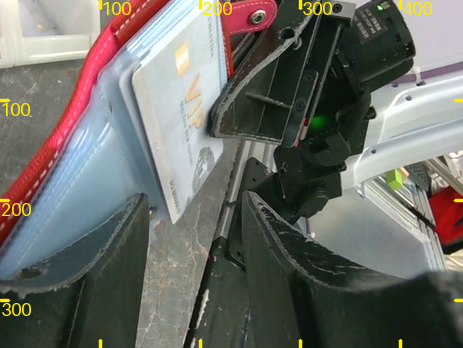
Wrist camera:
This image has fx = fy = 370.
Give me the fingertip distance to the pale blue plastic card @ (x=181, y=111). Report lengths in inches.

1.4 inches

